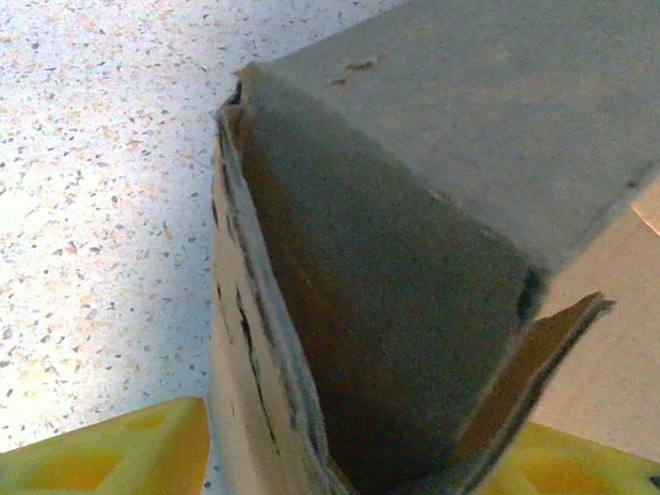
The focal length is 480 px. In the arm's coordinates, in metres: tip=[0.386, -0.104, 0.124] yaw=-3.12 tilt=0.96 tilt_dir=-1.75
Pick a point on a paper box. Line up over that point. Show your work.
Paper box: pixel (419, 165)
Going straight down, the gripper lands at: (317, 426)
Offset right in the image ≈ -0.005 m (as if seen from straight overhead; perspective puts the point's pixel right of the landing spot)
Offset up in the image ≈ 0.020 m
Image right, in the arm's axes = (cos(yaw), sin(yaw)) = (cos(-3.12), sin(-3.12)) = (-1.000, -0.022)
Image up, in the arm's axes = (-sin(yaw), cos(yaw)) = (0.022, -1.000)
Move = offset right · image right + offset up · image up = -0.005 · (-1.000, -0.022) + 0.020 · (0.022, -1.000) = (0.005, -0.020) m
New position = tip + move = (0.386, -0.104) + (0.005, -0.020) = (0.391, -0.124) m
Distance to move = √(0.005² + (-0.020)²) = 0.021 m
Lined up already (within 0.02 m)? 0.021 ≥ 0.02, so no
